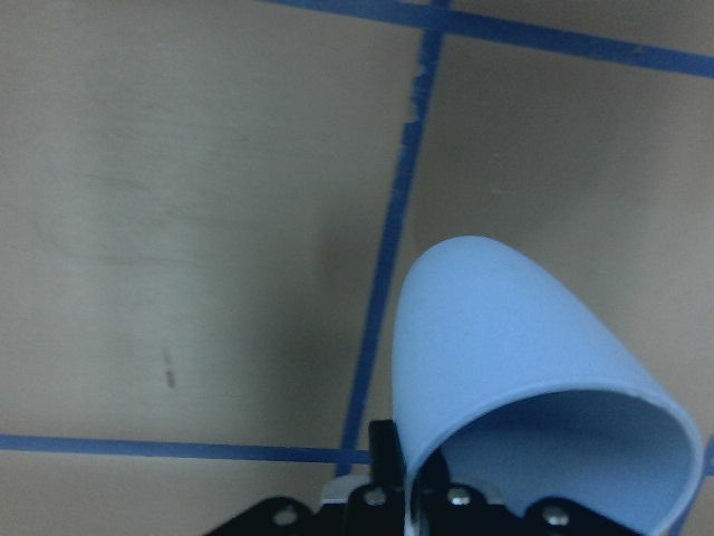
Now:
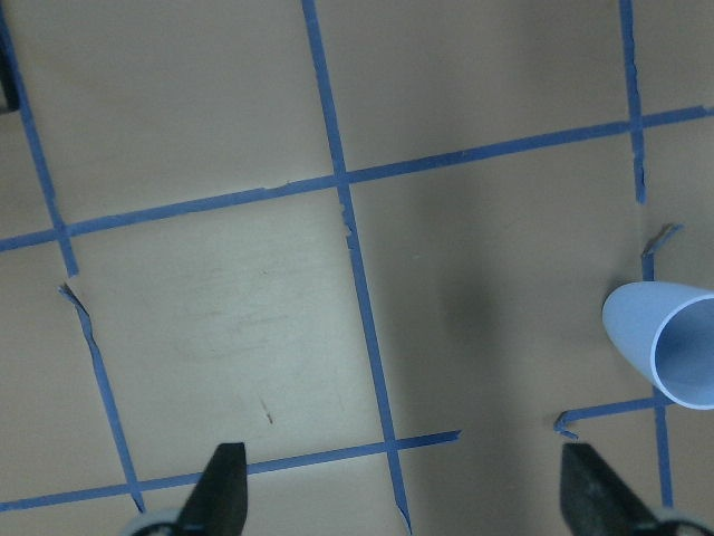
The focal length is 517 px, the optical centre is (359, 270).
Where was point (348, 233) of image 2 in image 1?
[412, 119]
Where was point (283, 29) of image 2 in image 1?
out of view
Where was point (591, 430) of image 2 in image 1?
hidden
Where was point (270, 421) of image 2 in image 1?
[169, 383]
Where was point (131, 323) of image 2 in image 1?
out of view
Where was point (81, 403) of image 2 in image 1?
out of view
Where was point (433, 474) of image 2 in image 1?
hidden
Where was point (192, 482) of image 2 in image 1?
[5, 449]
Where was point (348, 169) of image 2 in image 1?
[451, 6]
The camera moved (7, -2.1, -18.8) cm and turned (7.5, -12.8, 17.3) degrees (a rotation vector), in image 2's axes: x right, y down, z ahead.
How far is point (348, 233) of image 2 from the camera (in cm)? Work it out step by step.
Same point in image 1: (412, 119)
Lens distortion: small
Without the rotation = (412, 119) rotated by (-7.5, 12.8, -17.3) degrees = (489, 159)
Parallax in x = 489 - 348 = 141 px
Pixels from centre = 489 - 359 = 130 px
Depth = (focal length * move right - pixels from centre * move ahead) / parallax = (517 * 7 - 130 * (-18.8)) / 141 = (3619 - (-2444)) / 141 = 6063 / 141 = 43.0 cm
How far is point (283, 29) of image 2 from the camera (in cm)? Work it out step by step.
Same point in image 1: out of view, so can't triangulate
Estimated depth: about 40.5 cm
